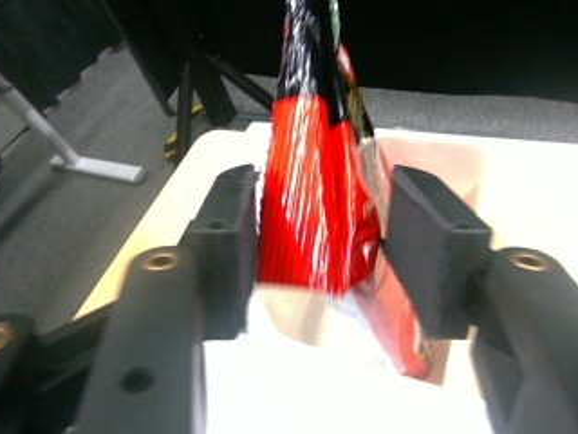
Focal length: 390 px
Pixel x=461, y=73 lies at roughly 1.17 m from the camera.
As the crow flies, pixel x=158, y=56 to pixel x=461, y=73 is 1.02 m.
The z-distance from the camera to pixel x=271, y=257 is 0.11 m.
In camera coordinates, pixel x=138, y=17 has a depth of 1.27 m.
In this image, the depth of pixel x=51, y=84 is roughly 2.02 m.
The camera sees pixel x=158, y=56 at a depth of 1.39 m.
